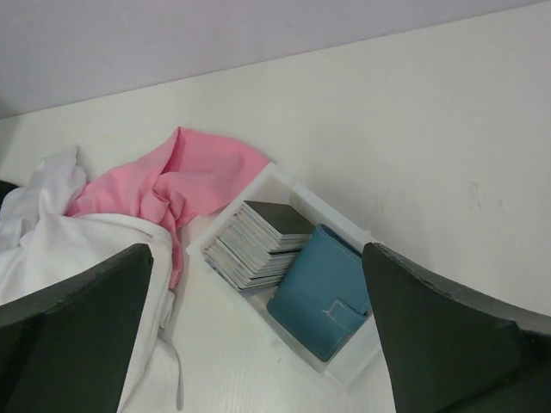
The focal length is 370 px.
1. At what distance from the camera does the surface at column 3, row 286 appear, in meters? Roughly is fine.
0.37 m
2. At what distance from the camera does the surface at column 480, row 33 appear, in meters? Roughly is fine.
0.45 m
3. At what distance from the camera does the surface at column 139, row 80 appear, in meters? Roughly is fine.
0.57 m
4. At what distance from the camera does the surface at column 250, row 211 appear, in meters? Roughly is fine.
0.34 m
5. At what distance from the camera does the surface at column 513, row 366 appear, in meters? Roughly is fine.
0.06 m
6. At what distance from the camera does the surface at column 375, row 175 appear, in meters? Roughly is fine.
0.42 m
